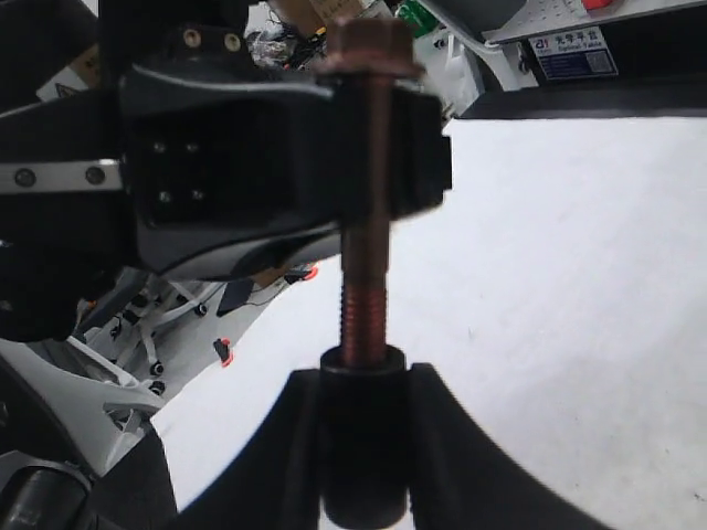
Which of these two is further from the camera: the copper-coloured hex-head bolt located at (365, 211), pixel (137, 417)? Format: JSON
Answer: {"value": "pixel (137, 417)"}
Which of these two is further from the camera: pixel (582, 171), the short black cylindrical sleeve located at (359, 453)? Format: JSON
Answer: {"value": "pixel (582, 171)"}
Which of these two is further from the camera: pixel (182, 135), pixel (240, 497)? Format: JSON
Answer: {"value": "pixel (182, 135)"}
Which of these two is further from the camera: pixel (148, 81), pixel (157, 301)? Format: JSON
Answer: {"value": "pixel (157, 301)"}
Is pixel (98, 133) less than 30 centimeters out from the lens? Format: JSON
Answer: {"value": true}
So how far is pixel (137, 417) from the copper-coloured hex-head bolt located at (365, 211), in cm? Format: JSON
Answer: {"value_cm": 123.3}
